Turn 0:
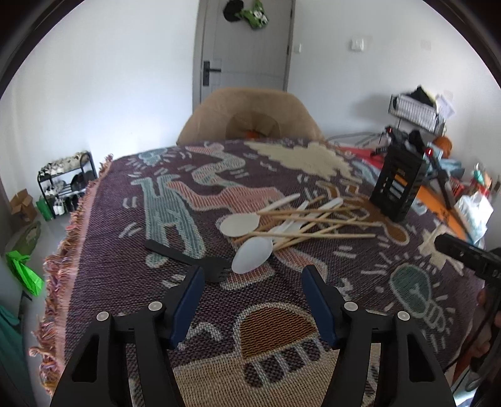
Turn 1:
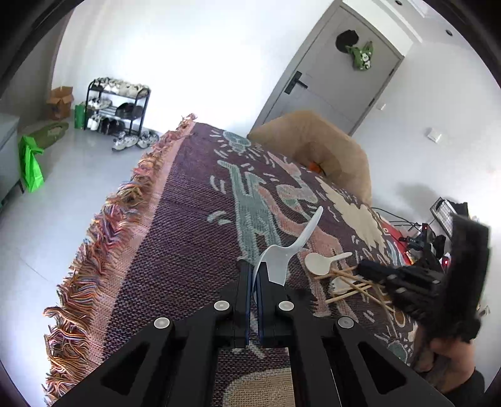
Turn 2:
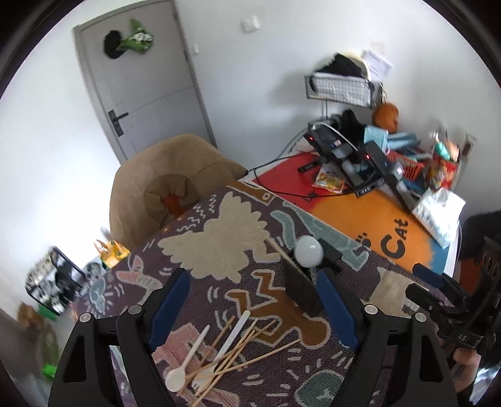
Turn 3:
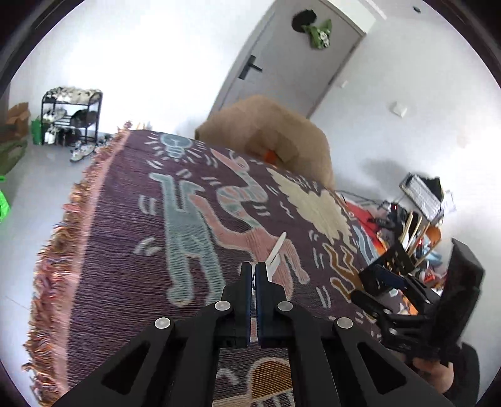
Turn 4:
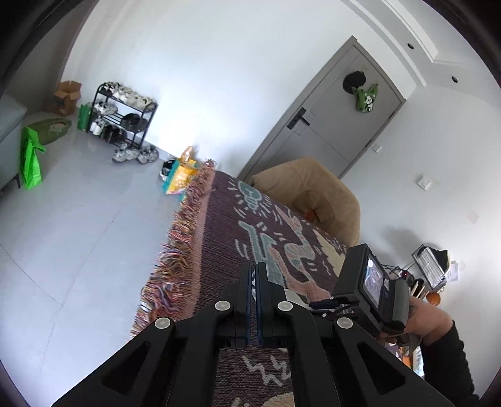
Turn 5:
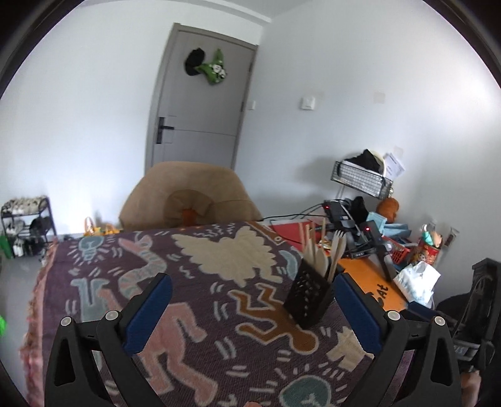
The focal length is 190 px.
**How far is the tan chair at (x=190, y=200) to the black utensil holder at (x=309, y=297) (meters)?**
0.603 m

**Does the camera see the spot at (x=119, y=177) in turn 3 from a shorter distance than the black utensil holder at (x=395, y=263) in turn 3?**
yes

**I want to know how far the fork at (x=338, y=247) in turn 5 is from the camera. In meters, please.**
0.266 m

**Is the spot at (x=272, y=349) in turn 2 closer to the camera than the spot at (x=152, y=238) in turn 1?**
no

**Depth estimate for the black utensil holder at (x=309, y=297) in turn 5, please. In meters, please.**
0.299 m

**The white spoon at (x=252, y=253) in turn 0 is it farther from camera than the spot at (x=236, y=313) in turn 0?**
yes

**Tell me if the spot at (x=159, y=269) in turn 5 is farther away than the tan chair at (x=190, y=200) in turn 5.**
no

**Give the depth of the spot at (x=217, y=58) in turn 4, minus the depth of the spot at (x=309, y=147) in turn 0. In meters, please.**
0.621 m

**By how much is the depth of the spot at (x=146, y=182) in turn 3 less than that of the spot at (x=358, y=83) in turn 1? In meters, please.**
0.961 m

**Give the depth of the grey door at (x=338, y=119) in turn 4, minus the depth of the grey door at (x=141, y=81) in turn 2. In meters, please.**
0.445 m

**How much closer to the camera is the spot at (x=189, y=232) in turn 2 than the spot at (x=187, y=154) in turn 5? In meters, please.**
1.109 m

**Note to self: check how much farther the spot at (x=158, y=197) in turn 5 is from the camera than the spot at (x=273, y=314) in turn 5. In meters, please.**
0.353 m

